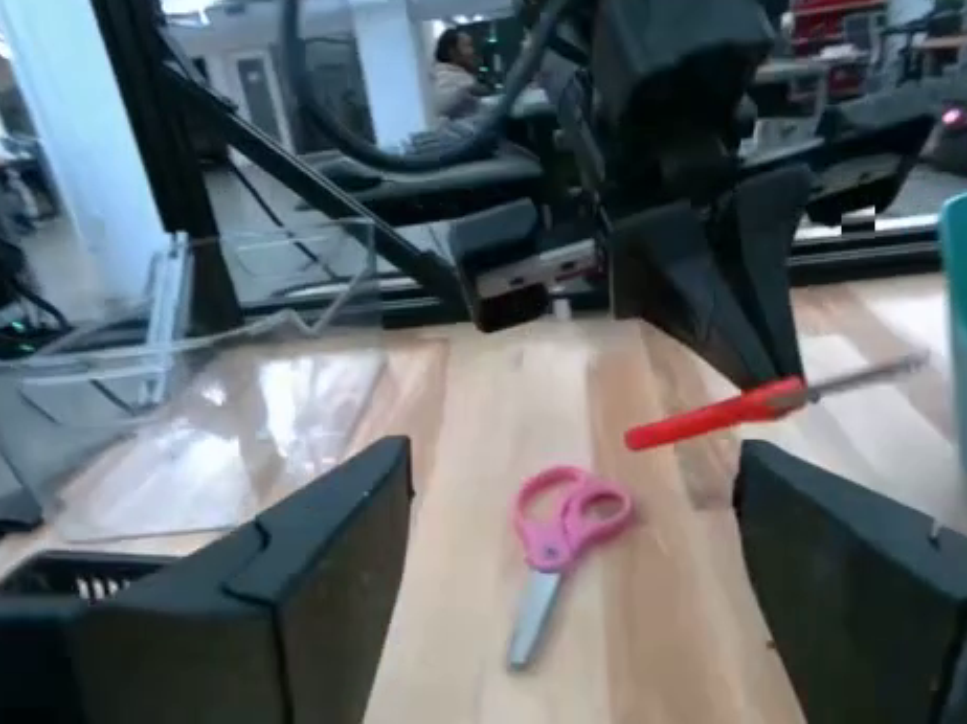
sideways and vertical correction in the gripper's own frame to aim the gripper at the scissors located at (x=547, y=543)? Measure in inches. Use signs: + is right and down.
0.3, 5.0

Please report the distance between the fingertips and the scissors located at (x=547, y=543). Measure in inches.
7.9

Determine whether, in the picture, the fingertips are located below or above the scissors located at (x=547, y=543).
above

